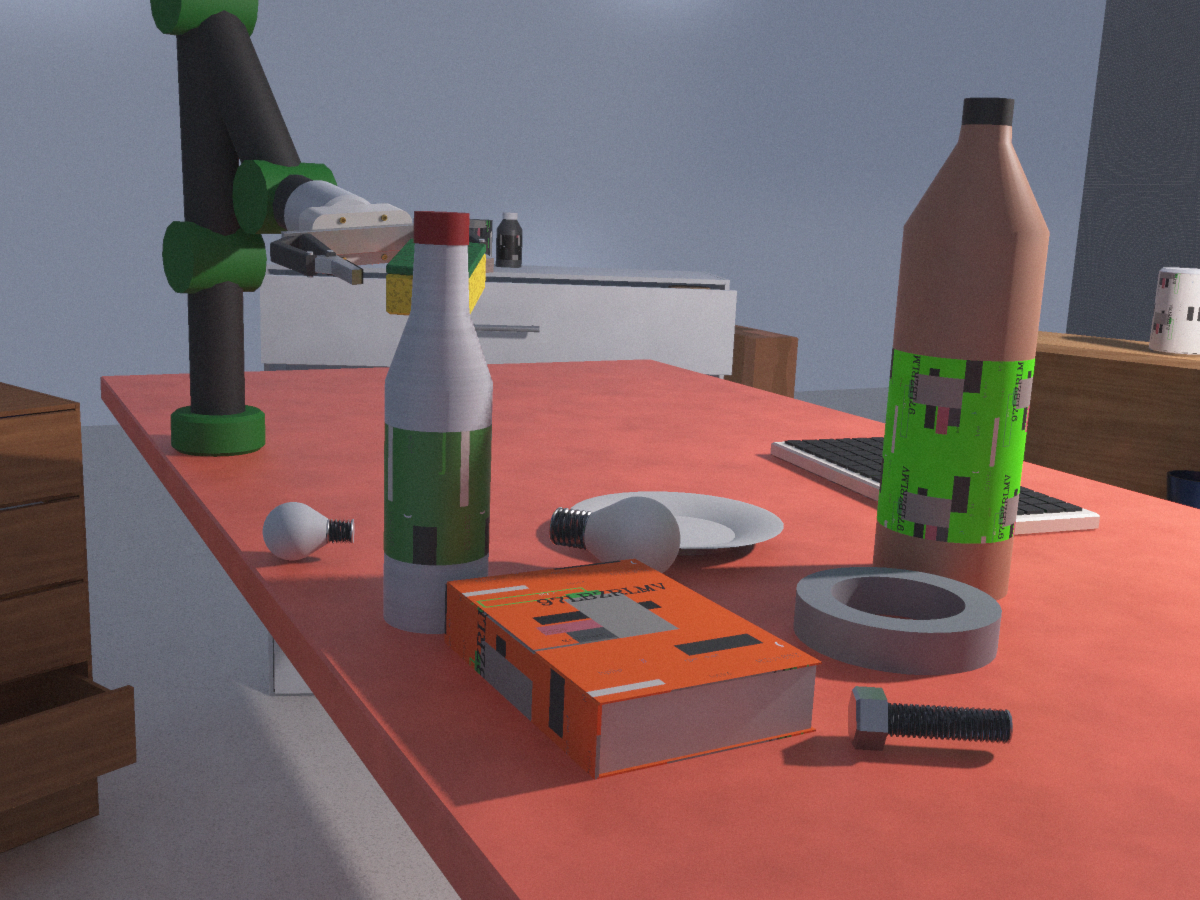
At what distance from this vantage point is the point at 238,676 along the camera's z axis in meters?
2.48

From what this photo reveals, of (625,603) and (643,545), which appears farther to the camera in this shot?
(643,545)

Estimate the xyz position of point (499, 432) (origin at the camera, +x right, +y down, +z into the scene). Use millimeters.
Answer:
(-103, -18, 1247)

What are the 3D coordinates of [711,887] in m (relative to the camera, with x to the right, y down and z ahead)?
(0.041, 0.159, 0.442)

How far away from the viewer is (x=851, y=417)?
4.667ft

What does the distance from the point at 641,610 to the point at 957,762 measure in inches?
6.73

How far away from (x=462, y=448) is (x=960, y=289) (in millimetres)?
315

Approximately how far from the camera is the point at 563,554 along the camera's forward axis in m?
0.84

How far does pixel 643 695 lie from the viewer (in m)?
0.52

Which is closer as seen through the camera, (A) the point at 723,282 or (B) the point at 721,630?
(B) the point at 721,630

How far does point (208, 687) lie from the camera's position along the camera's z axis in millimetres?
2417

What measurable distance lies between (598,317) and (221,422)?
1179 mm

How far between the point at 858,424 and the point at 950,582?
0.66 meters

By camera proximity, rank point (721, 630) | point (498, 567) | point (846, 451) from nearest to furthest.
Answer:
1. point (721, 630)
2. point (498, 567)
3. point (846, 451)

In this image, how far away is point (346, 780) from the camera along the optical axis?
81.33 inches

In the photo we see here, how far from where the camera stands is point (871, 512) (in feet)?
3.24

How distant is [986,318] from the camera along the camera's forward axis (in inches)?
28.82

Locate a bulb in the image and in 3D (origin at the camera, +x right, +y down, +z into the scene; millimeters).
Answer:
[302,531], at (-191, 52, 783)
